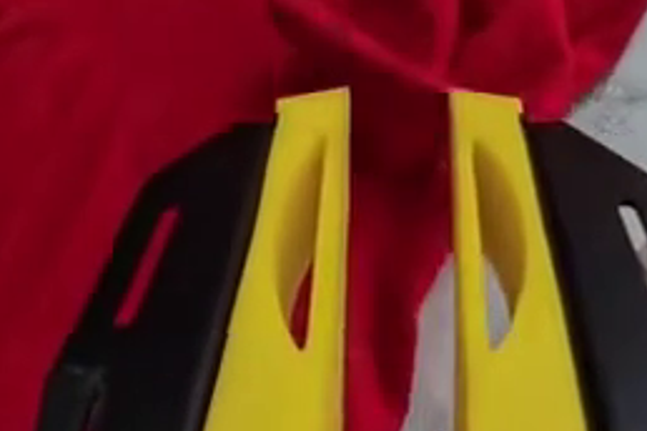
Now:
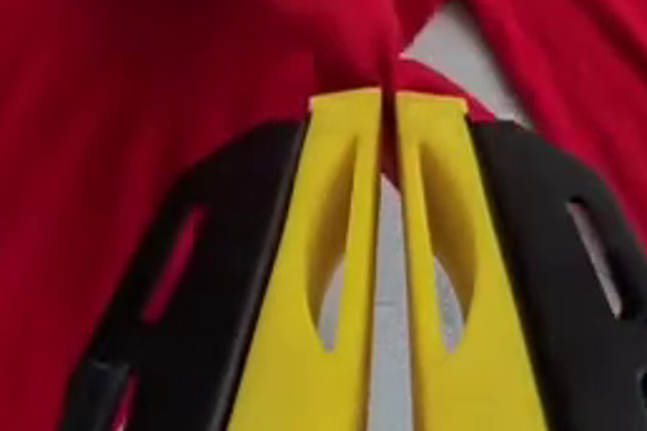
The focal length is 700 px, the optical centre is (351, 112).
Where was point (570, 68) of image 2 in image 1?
out of view
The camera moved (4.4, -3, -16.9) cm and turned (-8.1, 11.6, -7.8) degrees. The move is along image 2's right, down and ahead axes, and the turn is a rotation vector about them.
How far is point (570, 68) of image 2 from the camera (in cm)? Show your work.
Same point in image 1: out of view, so can't triangulate
Depth by eye ≈ 57.1 cm
